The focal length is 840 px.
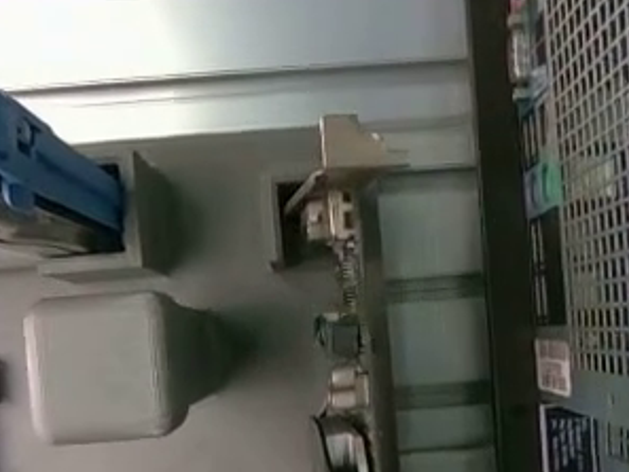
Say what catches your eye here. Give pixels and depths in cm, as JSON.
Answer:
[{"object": "grey post", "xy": [113, 369], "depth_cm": 16.1}]

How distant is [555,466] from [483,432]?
29 millimetres

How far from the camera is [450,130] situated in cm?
30.9

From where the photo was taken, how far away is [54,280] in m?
0.302

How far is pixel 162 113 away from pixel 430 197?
102 mm

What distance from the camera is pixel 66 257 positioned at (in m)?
0.266

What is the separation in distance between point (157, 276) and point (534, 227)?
0.435 ft

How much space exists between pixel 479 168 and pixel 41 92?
6.34 inches

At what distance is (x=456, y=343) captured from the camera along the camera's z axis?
0.988ft

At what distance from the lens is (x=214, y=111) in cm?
31.2

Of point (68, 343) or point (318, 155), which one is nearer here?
point (68, 343)

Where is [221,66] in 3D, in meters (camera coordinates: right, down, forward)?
(-0.033, -0.060, 0.314)

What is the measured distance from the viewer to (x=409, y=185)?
12.12 inches

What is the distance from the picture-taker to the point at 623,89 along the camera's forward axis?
0.643ft

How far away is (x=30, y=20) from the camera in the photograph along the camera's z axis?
318 mm

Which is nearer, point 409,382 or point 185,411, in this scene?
point 185,411

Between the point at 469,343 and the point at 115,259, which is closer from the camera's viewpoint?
the point at 115,259

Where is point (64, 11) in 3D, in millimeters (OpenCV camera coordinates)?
(-91, -81, 318)
